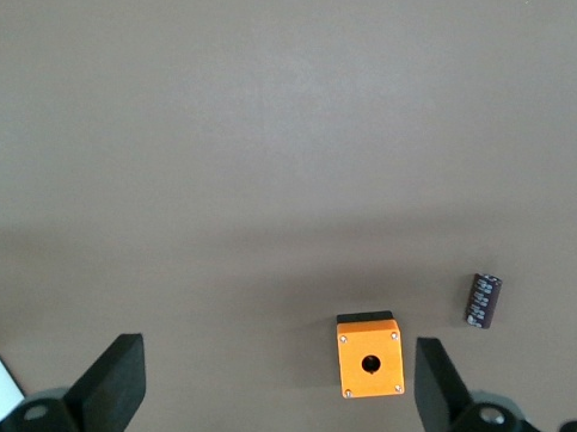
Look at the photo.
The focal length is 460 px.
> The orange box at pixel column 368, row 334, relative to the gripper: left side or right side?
Right.
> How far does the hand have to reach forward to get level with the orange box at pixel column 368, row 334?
Approximately 0.352 metres.
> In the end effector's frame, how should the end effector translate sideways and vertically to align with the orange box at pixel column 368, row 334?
Right 0.076 metres, then down 0.160 metres.
